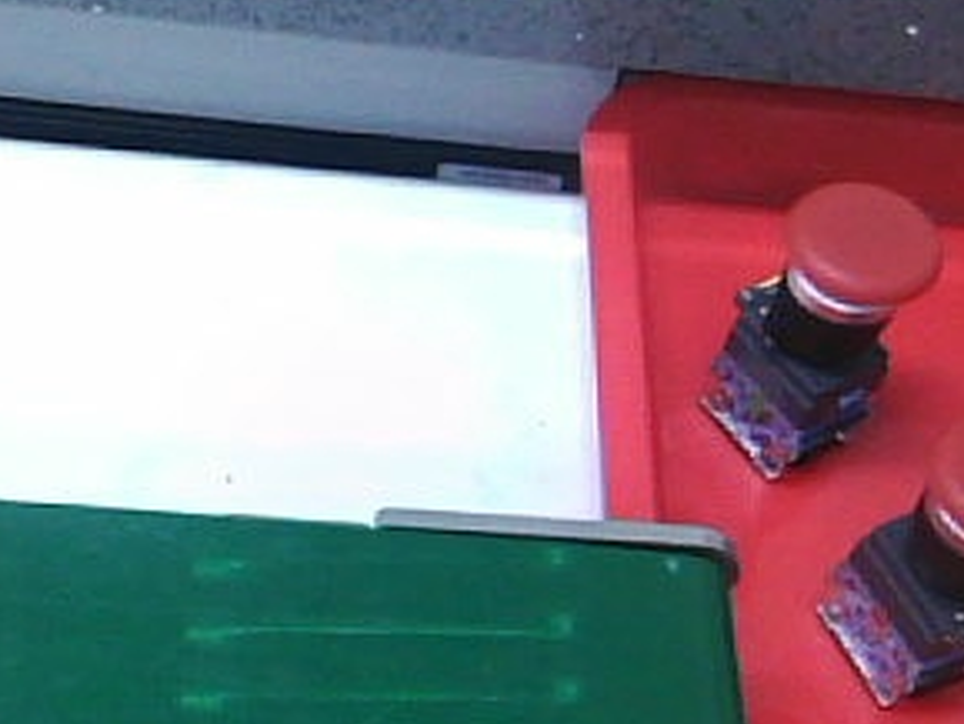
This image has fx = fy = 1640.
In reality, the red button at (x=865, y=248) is 35 mm wide.
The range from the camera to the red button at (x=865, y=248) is 393 mm.
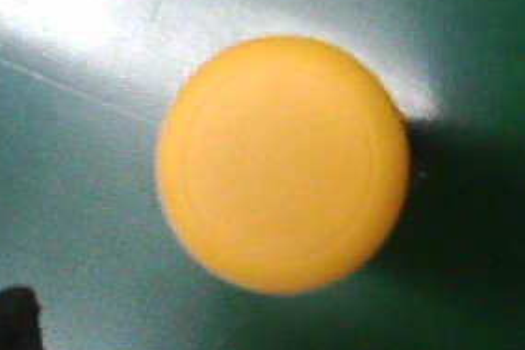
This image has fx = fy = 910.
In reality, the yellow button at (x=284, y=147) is 34 mm wide.
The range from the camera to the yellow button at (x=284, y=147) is 122 mm.
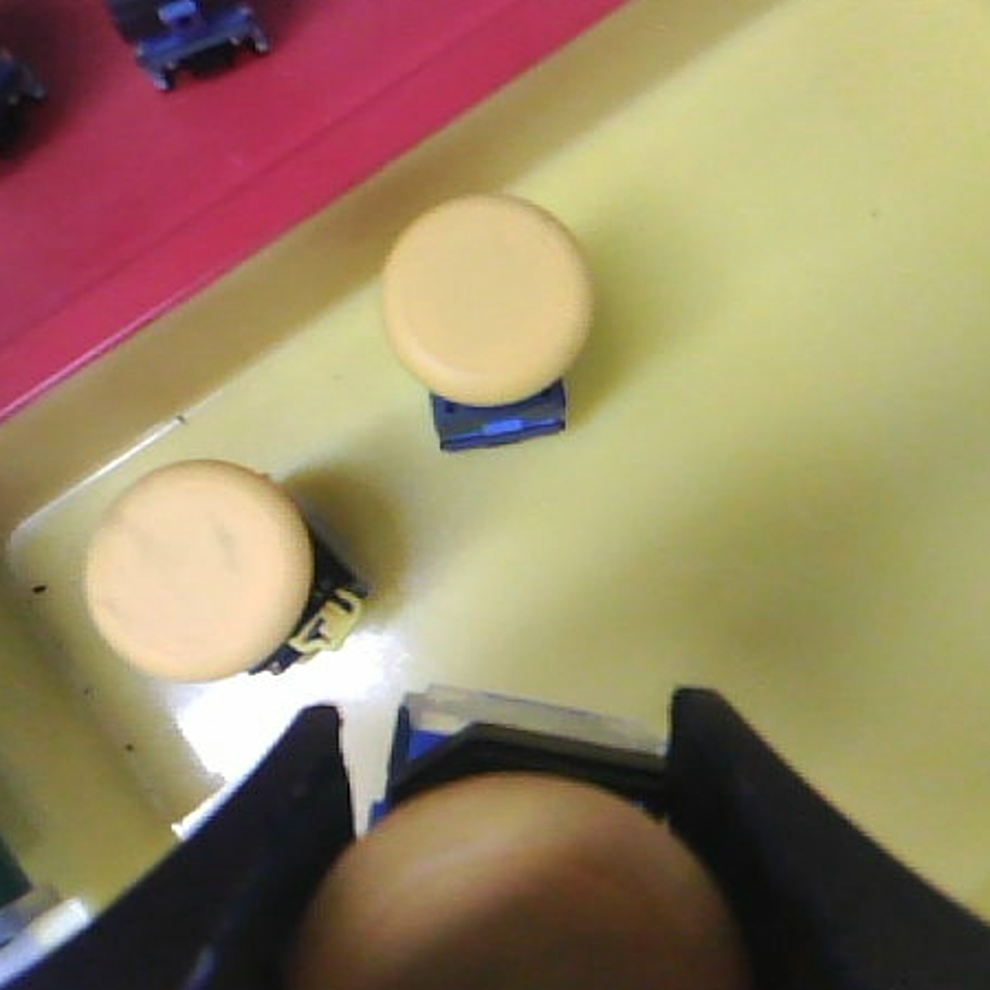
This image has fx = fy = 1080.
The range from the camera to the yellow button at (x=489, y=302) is 190 mm.
